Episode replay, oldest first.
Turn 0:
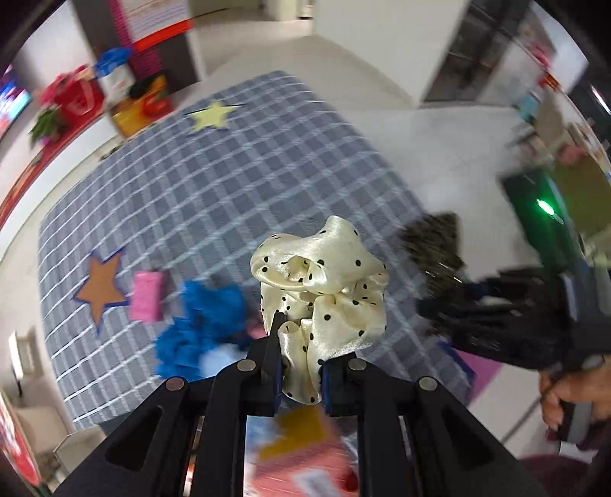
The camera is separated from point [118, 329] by 274 millimetres.
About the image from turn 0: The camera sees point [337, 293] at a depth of 87 millimetres.
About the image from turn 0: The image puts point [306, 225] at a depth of 335 millimetres.
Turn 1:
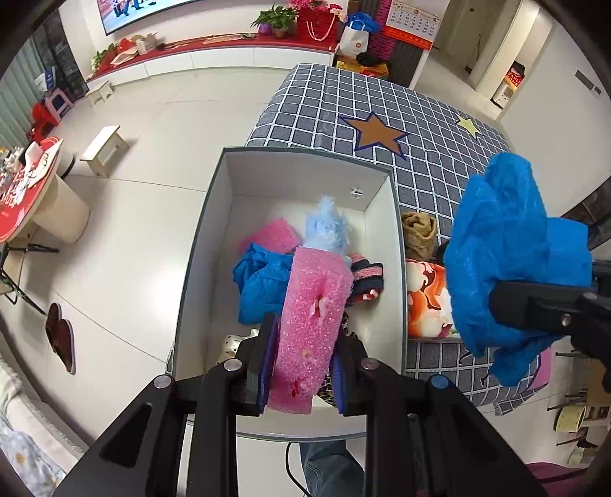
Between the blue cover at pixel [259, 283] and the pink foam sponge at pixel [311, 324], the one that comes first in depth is the pink foam sponge.
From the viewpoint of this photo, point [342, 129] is 402 millimetres away.
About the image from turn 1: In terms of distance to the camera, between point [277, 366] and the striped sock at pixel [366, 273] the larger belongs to the striped sock at pixel [366, 273].
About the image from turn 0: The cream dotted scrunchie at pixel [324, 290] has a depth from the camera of 86 millimetres.
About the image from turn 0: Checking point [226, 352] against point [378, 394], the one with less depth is point [378, 394].
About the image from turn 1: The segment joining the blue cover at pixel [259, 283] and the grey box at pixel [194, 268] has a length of 66 millimetres.
